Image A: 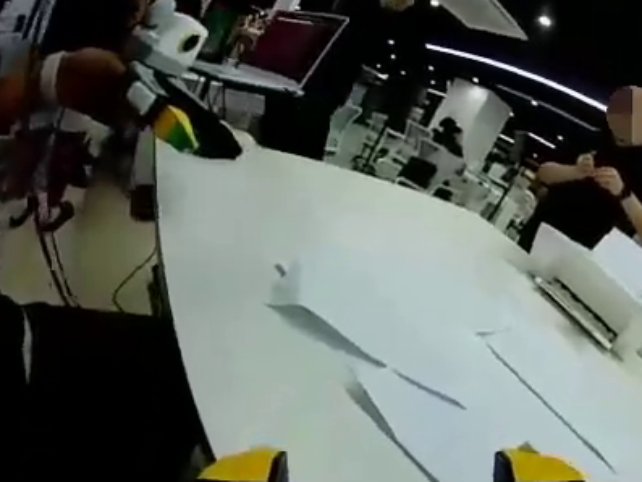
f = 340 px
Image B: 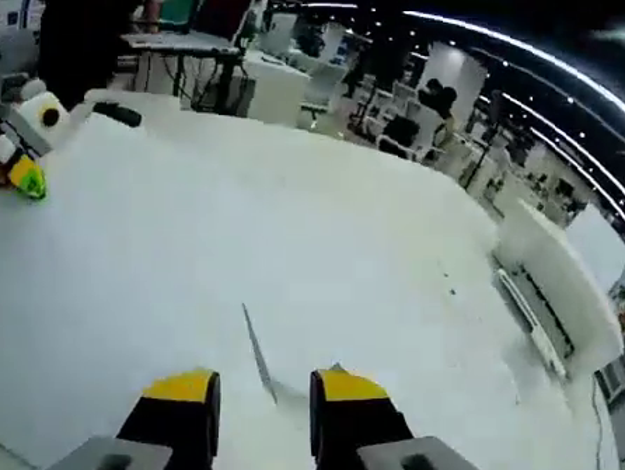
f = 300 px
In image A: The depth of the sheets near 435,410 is 23.8 centimeters.
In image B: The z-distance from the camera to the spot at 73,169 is 27.5 centimeters.
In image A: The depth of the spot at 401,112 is 474.2 centimeters.
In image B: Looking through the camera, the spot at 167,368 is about 16.8 centimeters away.
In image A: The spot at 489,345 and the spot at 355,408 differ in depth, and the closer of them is the spot at 355,408.
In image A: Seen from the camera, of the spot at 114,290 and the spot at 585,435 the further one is the spot at 114,290.
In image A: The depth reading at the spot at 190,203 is 40.4 centimeters.
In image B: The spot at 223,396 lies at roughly 17.1 centimeters from the camera.
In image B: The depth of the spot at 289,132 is 64.9 centimeters.
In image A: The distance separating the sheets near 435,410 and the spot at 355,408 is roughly 7.4 centimeters.
